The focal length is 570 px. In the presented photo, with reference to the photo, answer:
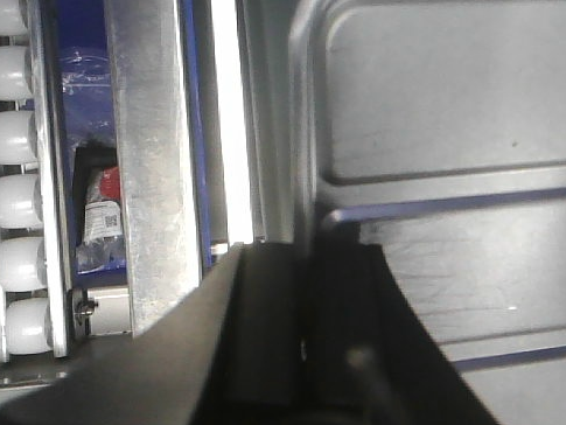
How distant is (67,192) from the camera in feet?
1.102

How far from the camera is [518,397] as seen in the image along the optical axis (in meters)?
0.145

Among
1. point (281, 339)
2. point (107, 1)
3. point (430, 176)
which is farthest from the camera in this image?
point (107, 1)

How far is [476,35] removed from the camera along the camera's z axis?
115 mm

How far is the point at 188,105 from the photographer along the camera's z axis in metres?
0.284

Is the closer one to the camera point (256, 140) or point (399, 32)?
point (399, 32)

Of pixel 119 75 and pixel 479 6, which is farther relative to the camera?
pixel 119 75

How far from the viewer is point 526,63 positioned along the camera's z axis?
0.121 meters

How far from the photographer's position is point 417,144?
0.390ft

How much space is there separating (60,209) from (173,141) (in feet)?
0.293

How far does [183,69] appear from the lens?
282mm

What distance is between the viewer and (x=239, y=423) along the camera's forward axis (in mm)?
74

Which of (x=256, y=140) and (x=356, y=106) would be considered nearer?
(x=356, y=106)

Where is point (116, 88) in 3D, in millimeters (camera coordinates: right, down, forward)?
(-82, -61, 280)

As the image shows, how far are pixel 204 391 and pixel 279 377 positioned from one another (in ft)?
0.050

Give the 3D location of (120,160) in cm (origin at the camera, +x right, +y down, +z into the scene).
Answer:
(-7.9, -2.6, 28.3)

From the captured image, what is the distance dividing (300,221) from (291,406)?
49mm

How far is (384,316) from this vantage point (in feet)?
0.290

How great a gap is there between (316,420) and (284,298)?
0.027 m

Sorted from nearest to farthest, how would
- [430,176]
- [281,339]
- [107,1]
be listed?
1. [281,339]
2. [430,176]
3. [107,1]

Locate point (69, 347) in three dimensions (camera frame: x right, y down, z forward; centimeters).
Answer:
(-11.7, 7.4, 32.9)

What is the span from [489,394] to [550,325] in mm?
22

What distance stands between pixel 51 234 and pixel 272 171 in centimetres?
12.9
